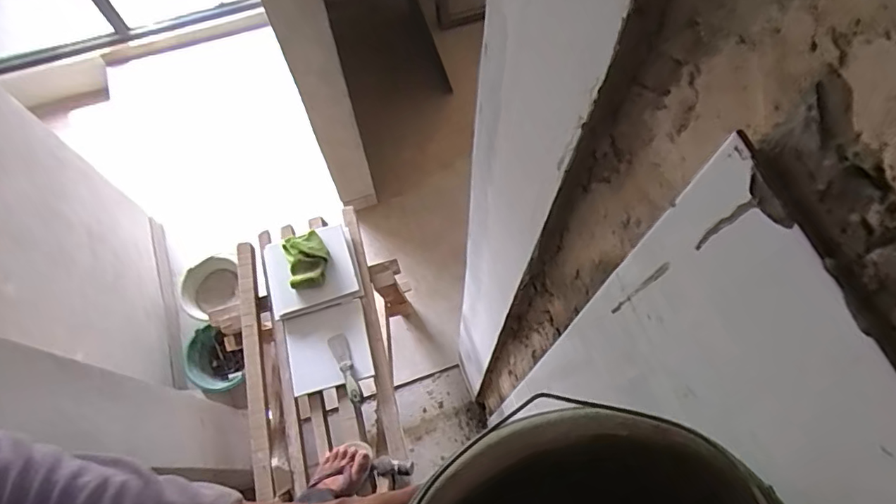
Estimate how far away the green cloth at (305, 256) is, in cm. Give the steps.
Opposite edges: (302, 234), (313, 288)
Actual span parallel to the image plane ≈ 14.1 cm
Apparent span = √((313 − 302)² + (288 − 234)²) = 55 px
Focal length ≈ 530 px
Depth = focal length × actual span / apparent span = 530 × 14.1 / 55 = 135.9 cm
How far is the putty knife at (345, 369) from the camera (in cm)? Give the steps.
Opposite edges: (335, 335), (361, 404)
Actual span parallel to the image plane ≈ 17.6 cm
Apparent span = √((361 − 335)² + (404 − 335)²) = 74 px
Depth = focal length × actual span / apparent span = 530 × 17.6 / 74 = 126.1 cm
